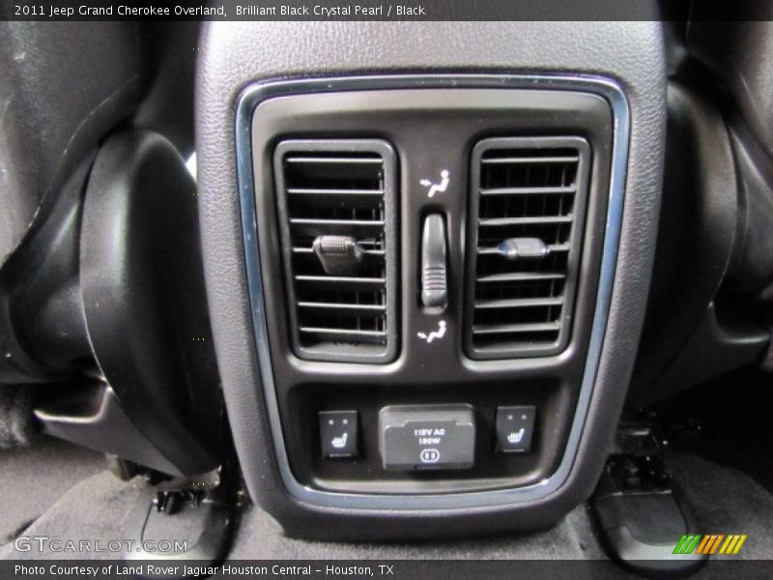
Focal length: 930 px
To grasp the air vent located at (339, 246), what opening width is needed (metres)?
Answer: Around 0.062 meters.
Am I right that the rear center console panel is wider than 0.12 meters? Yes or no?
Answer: Yes.
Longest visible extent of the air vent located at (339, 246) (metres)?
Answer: Around 0.121 meters.
